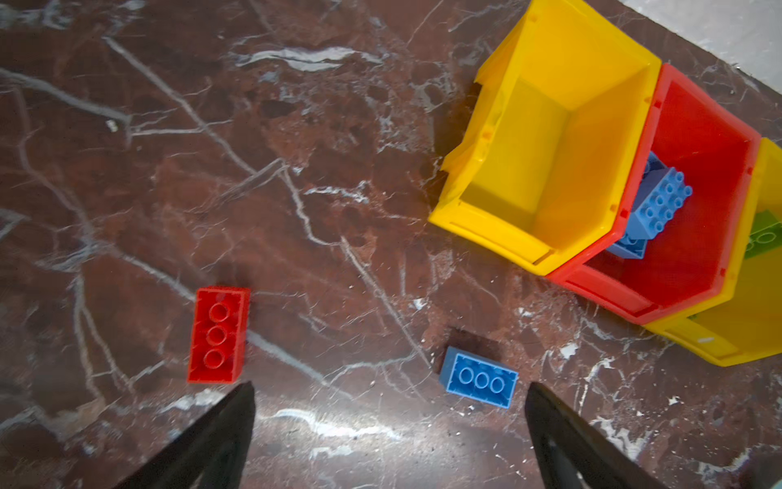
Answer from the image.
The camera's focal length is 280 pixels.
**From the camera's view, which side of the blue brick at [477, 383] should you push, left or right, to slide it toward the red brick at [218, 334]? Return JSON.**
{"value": "right"}

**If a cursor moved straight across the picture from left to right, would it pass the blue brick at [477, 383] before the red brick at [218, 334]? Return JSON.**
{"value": "no"}

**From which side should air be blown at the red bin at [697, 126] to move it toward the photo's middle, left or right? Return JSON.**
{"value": "right"}

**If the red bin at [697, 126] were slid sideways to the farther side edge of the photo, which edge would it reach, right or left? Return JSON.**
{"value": "left"}

